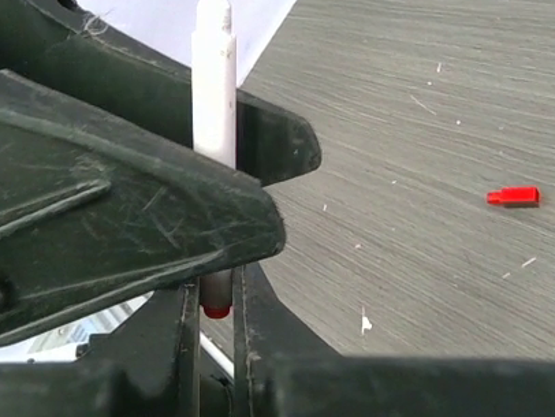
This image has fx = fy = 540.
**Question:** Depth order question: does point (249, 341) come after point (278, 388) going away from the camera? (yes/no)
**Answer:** yes

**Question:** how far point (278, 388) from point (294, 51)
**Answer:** 63.2 centimeters

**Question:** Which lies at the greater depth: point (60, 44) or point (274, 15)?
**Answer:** point (274, 15)

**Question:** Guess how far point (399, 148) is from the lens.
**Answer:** 49.7 centimeters

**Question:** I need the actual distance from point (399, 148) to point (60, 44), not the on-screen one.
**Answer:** 40.0 centimeters

